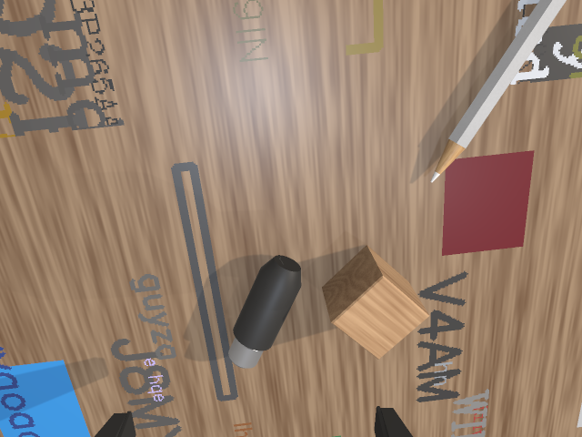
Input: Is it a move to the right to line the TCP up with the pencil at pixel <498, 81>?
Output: Yes.
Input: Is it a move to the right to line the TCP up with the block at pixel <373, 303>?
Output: Yes.
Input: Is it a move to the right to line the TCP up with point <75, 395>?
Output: No.
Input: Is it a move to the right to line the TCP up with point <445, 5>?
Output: Yes.
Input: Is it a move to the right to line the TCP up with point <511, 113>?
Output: Yes.
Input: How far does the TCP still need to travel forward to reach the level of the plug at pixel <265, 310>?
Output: 4.8 cm.
